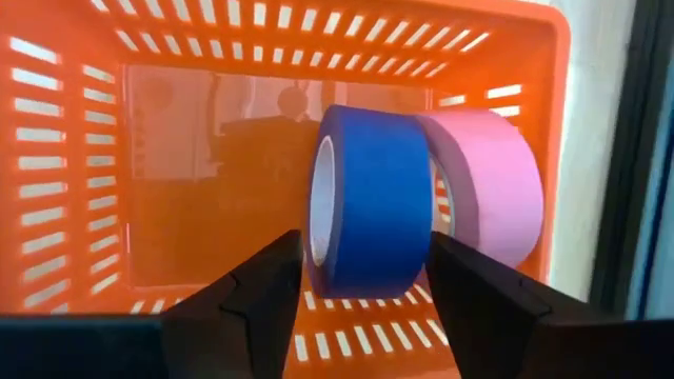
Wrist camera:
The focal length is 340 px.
Would the orange basket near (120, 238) remain out ahead of the end effector after it moves 2.8 cm forward? (Y/N) N
Align with the orange basket: left or right? left
If the end effector should aim straight at the pink roll near (480, 152), what in-plane move is needed? (in cm) right 2.9, then up 3.2
Range to the blue tape roll near (371, 204)? (in cm) Leave out the unit. 8.3
Before grasping, in my camera's picture, do I need to go up or down to point straight at the blue tape roll near (371, 204)? up
